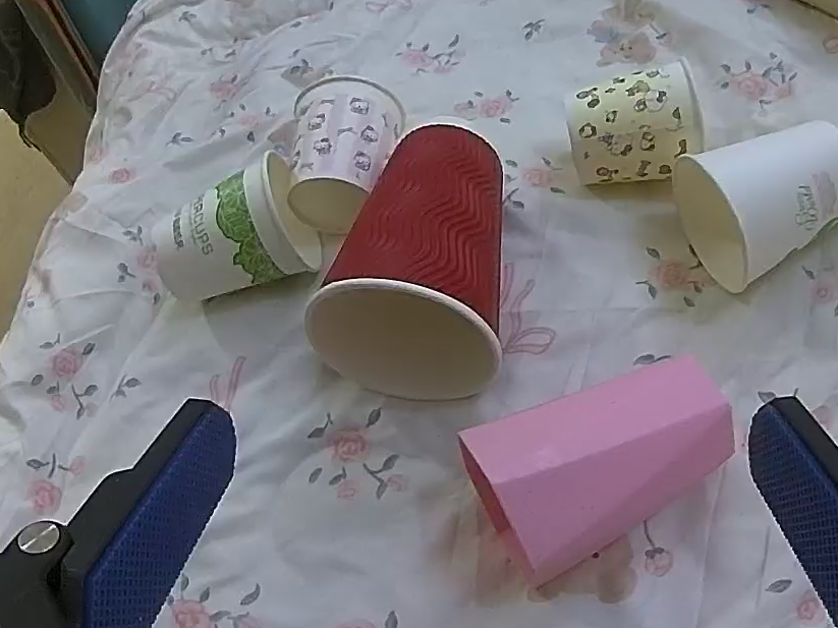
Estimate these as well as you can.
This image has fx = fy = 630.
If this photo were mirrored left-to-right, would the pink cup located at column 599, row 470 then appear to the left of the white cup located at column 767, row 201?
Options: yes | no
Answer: no
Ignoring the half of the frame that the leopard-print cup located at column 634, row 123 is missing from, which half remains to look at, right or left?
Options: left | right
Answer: right
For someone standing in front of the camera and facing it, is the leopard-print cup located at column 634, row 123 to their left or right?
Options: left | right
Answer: left
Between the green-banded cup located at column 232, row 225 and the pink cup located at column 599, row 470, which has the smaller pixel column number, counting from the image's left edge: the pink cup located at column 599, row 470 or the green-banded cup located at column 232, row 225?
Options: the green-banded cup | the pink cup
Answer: the green-banded cup
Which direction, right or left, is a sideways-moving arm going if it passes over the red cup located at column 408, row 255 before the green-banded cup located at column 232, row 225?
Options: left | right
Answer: left
